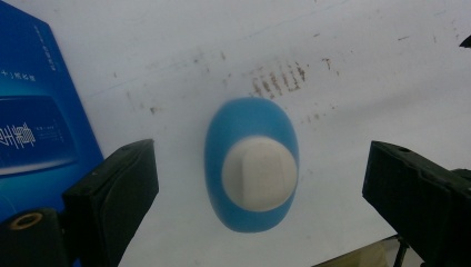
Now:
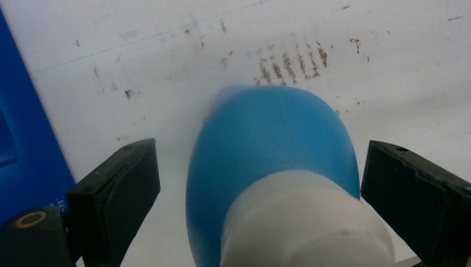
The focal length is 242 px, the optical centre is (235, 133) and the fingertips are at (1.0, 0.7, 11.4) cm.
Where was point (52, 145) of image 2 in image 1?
[97, 152]
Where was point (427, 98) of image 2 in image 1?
[388, 101]
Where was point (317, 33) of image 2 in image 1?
[295, 56]
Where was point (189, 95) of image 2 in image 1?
[199, 108]
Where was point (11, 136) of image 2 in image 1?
[73, 145]
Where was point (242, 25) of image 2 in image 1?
[237, 53]
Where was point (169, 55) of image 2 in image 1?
[182, 79]
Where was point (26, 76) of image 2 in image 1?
[78, 101]
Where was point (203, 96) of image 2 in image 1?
[210, 109]
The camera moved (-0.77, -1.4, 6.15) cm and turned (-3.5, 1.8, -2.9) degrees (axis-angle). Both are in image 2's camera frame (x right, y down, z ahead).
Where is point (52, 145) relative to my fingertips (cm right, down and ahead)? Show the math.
In image 1: (97, 152)
Lens distortion: small
With the camera's turn undone = (97, 152) rotated by (3.5, -1.8, 2.9) degrees = (87, 130)
Disparity in x = 87 - 52 = 35 px
Pixels from centre = 87 - 235 = -148 px
Depth = (focal length * move right - pixels from centre * move ahead) / disparity = (242 * (-0.77) - (-148) * 6.15) / 35 = (-186.34 - (-910.2)) / 35 = 723.86 / 35 = 20.7 cm
Right of the camera = (x - centre x) * depth / focal length = (52 - 235) * 20.7 / 242 = -15.7 cm
Down from the camera = (y - centre y) * depth / focal length = (145 - 133) * 20.7 / 242 = 1.0 cm
Offset = (right, down, depth) - fingertips = (-15.7, 1.0, 20.7) - (1.0, 0.7, 11.4) = (-16.7, 0.3, 9.3) cm
Between the fingers? no
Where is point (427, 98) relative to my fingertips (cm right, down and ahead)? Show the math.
In image 1: (388, 101)
Lens distortion: small
With the camera's turn undone = (388, 101) rotated by (3.5, -1.8, 2.9) degrees = (381, 94)
Disparity in x = 381 - 427 = -46 px
Pixels from centre = 381 - 235 = 146 px
Depth = (focal length * move right - pixels from centre * move ahead) / disparity = (242 * (-0.77) - 146 * 6.15) / (-46) = (-186.34 - 897.9) / (-46) = -1084.24 / (-46) = 23.6 cm
Right of the camera ~ 18.9 cm
Down from the camera ~ -3.5 cm
Offset = (right, down, depth) - fingertips = (18.9, -3.5, 23.6) - (1.0, 0.7, 11.4) = (17.9, -4.2, 12.2) cm
Between the fingers? no
